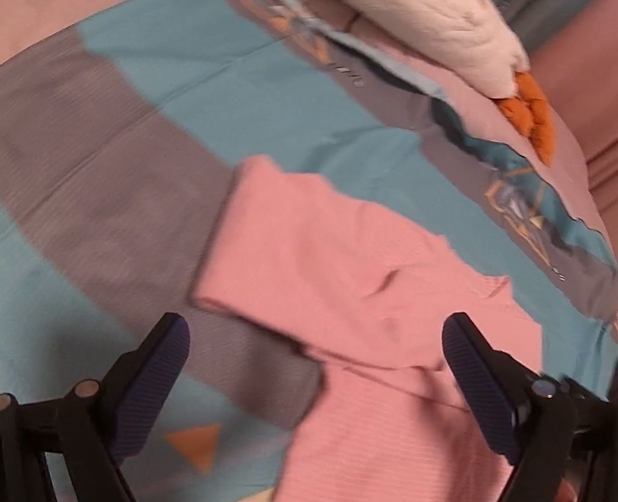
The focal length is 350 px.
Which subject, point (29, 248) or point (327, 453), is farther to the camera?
point (327, 453)

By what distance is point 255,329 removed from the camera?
24.1cm

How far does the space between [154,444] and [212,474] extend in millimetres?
40

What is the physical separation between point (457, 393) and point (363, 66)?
0.511 metres

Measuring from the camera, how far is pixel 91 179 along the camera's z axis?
0.719 ft

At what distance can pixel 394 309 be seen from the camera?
31.2cm

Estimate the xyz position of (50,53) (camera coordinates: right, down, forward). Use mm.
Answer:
(-248, -178, 220)

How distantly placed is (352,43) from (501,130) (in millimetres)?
326

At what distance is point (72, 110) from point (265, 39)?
0.299 meters

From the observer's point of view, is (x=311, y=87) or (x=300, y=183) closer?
(x=300, y=183)

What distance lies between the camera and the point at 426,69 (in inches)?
21.33

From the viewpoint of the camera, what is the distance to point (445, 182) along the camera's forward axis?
19.26 inches

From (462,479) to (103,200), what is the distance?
394 mm

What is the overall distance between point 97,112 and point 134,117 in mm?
35

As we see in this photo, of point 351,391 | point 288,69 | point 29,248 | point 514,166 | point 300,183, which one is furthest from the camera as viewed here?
point 514,166

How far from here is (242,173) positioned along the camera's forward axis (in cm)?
29.3

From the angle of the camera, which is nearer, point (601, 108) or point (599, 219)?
point (599, 219)

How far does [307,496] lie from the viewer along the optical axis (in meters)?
0.195

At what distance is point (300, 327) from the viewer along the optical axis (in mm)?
247

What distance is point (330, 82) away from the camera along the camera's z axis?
0.452 m

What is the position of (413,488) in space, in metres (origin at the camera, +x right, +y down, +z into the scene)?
(0.084, 0.201, 0.233)

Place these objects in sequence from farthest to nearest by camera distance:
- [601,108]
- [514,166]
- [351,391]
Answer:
[601,108]
[514,166]
[351,391]

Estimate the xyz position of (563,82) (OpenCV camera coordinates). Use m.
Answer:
(1.029, -0.658, 1.000)
